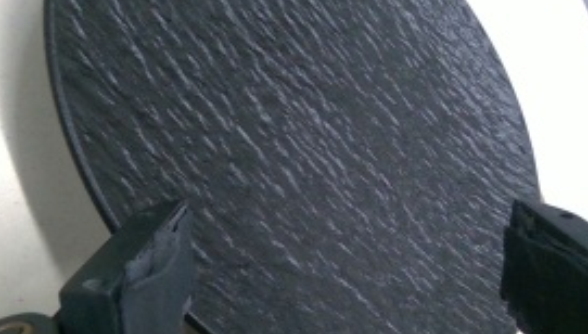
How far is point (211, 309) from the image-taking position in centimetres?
11.2

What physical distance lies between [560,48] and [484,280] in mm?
265

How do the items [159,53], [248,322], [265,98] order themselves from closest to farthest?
1. [248,322]
2. [159,53]
3. [265,98]

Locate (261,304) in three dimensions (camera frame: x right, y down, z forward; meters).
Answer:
(-0.009, 0.037, 0.123)

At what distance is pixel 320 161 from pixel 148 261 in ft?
0.317

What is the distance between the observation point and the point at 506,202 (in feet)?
0.675

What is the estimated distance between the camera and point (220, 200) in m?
0.133

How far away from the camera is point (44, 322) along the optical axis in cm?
6.5

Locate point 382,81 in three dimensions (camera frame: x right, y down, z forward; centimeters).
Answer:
(3.7, -3.5, 19.9)

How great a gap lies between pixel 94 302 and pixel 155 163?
0.207 feet

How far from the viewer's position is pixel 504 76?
0.237 m

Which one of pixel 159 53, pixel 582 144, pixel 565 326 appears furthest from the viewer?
pixel 582 144

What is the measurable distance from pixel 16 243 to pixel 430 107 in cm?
16.5

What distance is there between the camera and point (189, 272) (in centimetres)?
9.6

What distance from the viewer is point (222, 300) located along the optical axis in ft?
0.380

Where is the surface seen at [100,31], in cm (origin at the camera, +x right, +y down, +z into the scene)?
(-4.9, -3.4, 12.5)

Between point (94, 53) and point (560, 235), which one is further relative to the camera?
point (94, 53)

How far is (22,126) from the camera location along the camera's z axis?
126 millimetres

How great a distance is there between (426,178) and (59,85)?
0.136 m

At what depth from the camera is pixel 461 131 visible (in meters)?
0.212

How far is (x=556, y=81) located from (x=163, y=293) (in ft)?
1.136

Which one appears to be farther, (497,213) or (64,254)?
(497,213)

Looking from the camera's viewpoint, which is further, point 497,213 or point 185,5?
point 497,213
